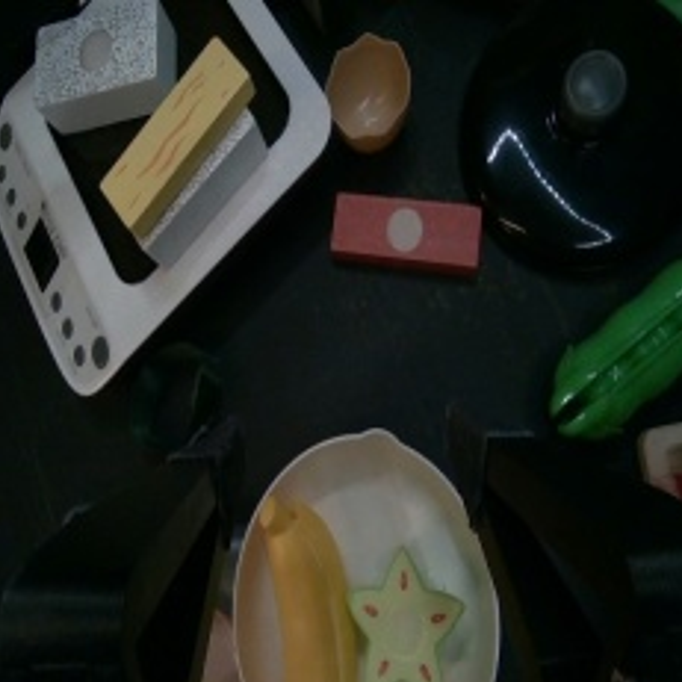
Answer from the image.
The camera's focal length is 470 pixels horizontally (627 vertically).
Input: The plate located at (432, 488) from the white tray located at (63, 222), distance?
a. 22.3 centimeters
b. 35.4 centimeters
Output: a.
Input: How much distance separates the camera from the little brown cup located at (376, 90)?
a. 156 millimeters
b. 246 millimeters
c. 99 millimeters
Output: b.
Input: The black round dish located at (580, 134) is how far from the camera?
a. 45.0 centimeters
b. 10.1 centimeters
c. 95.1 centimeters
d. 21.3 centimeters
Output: d.
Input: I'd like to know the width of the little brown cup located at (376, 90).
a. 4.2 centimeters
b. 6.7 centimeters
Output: a.
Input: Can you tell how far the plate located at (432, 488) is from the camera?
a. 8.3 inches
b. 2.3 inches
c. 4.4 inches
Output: a.
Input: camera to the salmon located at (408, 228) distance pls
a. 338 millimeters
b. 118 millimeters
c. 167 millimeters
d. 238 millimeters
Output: d.
